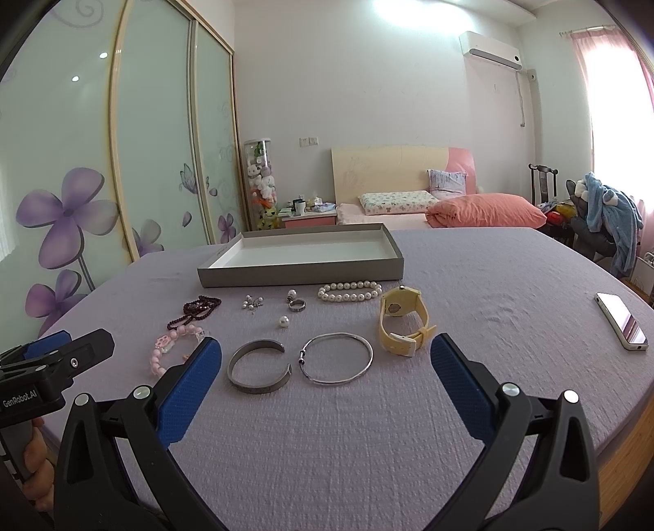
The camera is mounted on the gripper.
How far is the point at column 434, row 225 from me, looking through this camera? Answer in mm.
Maybe 1584 millimetres.
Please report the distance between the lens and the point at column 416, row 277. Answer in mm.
Around 363 millimetres.
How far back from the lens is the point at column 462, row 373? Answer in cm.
Estimated at 7.4 centimetres.
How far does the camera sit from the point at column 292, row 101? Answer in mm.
Roughly 2036 millimetres.
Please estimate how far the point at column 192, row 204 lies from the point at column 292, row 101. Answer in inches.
Around 56.6 inches.
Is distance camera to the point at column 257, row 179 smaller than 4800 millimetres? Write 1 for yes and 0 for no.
1
